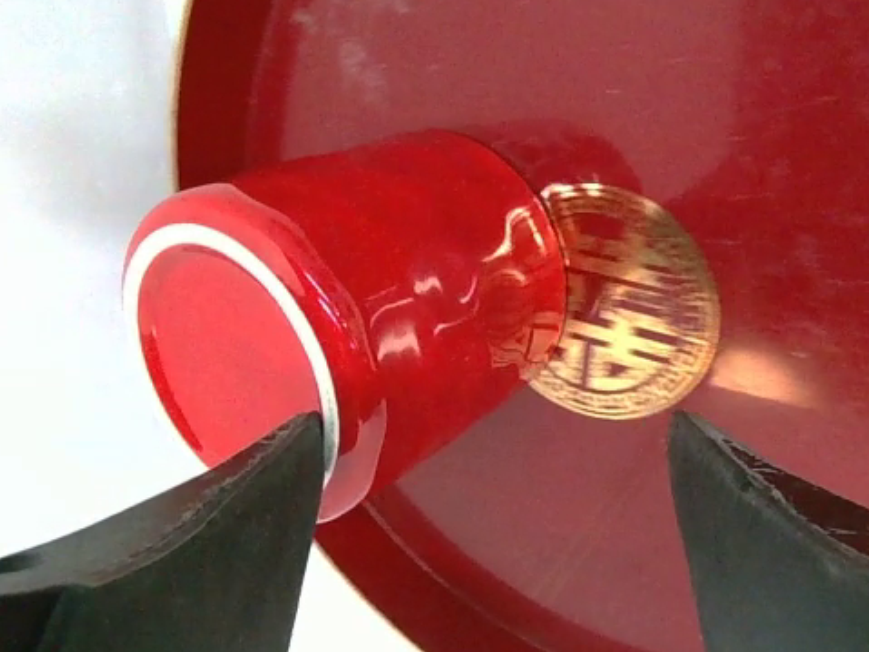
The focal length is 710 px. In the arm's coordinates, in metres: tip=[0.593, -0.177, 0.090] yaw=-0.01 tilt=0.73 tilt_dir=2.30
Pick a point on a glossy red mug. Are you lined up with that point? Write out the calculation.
Glossy red mug: at (356, 313)
Where the gripper would land if it went straight down: (623, 334)
Error right in the picture ≈ -0.026 m
Error up in the picture ≈ 0.025 m
Picture right, in the arm's axes = (cos(yaw), sin(yaw)) = (cos(-0.01), sin(-0.01)) = (1.000, -0.010)
Picture up, in the arm's axes = (-sin(yaw), cos(yaw)) = (0.010, 1.000)
Move = error right × picture right + error up × picture up = -0.026 × (1.000, -0.010) + 0.025 × (0.010, 1.000) = (-0.026, 0.025) m
New position = tip + move = (0.593, -0.177) + (-0.026, 0.025) = (0.567, -0.152) m
Length of the move = √((-0.026)² + 0.025²) = 0.036 m
Lined up (within 0.02 m)? 0.036 ≥ 0.02, so no
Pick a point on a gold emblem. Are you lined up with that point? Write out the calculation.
Gold emblem: at (619, 306)
Where the gripper would land if it went straight down: (623, 334)
Error right in the picture ≈ -0.002 m
Error up in the picture ≈ 0.008 m
Picture right, in the arm's axes = (cos(yaw), sin(yaw)) = (cos(-0.01), sin(-0.01)) = (1.000, -0.010)
Picture up, in the arm's axes = (-sin(yaw), cos(yaw)) = (0.010, 1.000)
Move = error right × picture right + error up × picture up = -0.002 × (1.000, -0.010) + 0.008 × (0.010, 1.000) = (-0.002, 0.008) m
New position = tip + move = (0.593, -0.177) + (-0.002, 0.008) = (0.591, -0.169) m
Length of the move = √((-0.002)² + 0.008²) = 0.008 m
Lined up (within 0.02 m)? 0.008 < 0.02, so yes
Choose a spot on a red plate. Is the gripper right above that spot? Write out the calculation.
Red plate: at (864, 178)
Where the gripper would land if it went straight down: (623, 334)
Error right in the picture ≈ 0.056 m
Error up in the picture ≈ 0.048 m
Picture right, in the arm's axes = (cos(yaw), sin(yaw)) = (cos(-0.01), sin(-0.01)) = (1.000, -0.010)
Picture up, in the arm's axes = (-sin(yaw), cos(yaw)) = (0.010, 1.000)
Move = error right × picture right + error up × picture up = 0.056 × (1.000, -0.010) + 0.048 × (0.010, 1.000) = (0.056, 0.047) m
New position = tip + move = (0.593, -0.177) + (0.056, 0.047) = (0.649, -0.130) m
Length of the move = √(0.056² + 0.047²) = 0.073 m
Lined up (within 0.02 m)? 0.073 ≥ 0.02, so no
